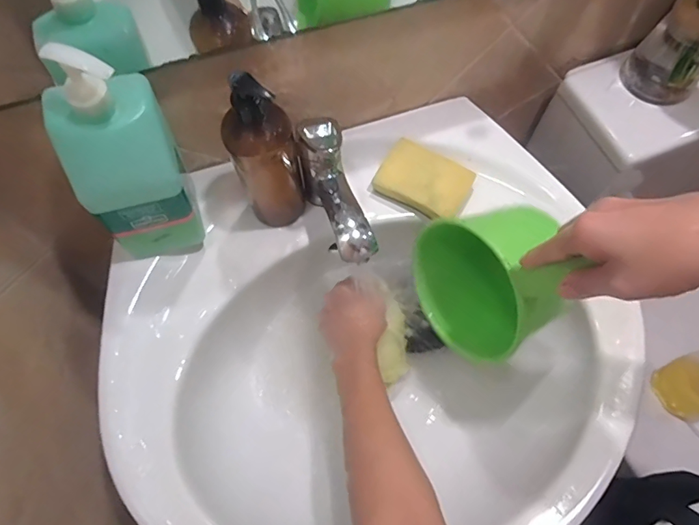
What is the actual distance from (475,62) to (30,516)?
2.108 ft

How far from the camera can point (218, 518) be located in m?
0.419

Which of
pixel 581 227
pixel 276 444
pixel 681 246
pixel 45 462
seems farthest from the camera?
pixel 276 444

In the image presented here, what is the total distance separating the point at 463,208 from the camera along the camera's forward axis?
528 millimetres

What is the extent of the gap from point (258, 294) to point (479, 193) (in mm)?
301

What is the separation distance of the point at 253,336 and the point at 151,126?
0.960 feet

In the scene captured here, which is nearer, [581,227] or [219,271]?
[581,227]

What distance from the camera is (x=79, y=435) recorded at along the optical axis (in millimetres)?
508

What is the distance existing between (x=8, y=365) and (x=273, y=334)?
0.275 m

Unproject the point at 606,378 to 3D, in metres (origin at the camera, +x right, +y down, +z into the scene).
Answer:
(0.257, 0.116, 0.458)

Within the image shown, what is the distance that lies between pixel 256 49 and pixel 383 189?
0.663ft

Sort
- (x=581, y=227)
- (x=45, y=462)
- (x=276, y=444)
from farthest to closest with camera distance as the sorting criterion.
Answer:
(x=276, y=444), (x=45, y=462), (x=581, y=227)

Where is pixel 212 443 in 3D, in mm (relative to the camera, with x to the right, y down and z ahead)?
(-143, 189, 477)

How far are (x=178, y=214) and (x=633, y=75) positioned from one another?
1.857 ft

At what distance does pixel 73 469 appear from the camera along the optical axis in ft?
1.557

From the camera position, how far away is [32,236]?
0.536m

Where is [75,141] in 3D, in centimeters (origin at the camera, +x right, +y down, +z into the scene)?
(-21.2, -9.4, 35.5)

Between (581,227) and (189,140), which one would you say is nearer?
(581,227)

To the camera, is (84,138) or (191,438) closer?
(84,138)

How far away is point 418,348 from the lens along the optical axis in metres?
0.603

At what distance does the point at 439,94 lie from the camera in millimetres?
574

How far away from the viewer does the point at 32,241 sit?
0.538 meters

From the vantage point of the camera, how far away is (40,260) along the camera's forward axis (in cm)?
54.2
